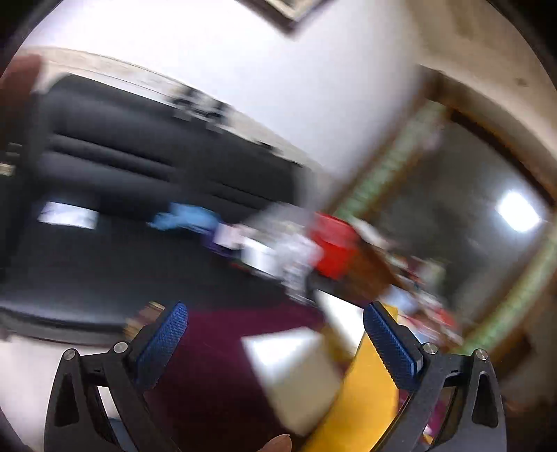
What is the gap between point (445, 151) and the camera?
1.226 meters

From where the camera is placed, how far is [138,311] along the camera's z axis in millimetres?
541

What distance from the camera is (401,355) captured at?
6.4cm

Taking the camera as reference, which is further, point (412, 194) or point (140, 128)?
point (412, 194)

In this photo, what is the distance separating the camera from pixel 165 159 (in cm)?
77.6

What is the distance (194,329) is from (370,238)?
4.384ft

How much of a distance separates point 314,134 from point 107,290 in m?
1.495

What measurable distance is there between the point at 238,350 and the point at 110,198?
79.1cm

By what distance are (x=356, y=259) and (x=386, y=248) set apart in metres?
0.273

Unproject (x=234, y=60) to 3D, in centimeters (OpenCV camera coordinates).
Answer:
(-20.8, -92.9, 80.5)

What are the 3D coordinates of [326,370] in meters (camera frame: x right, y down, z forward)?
(0.096, 0.245, 0.337)

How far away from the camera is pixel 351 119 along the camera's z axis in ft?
4.517

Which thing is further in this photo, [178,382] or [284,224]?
[284,224]

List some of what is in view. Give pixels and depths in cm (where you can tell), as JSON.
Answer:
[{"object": "red bag", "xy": [334, 243], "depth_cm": 116.7}, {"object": "black sofa", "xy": [122, 174], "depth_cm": 67.6}, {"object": "gold box", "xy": [369, 400]}]

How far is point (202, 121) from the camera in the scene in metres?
0.881

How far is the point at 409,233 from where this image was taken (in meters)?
1.414

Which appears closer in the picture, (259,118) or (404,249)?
(259,118)

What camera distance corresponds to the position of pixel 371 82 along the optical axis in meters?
1.172
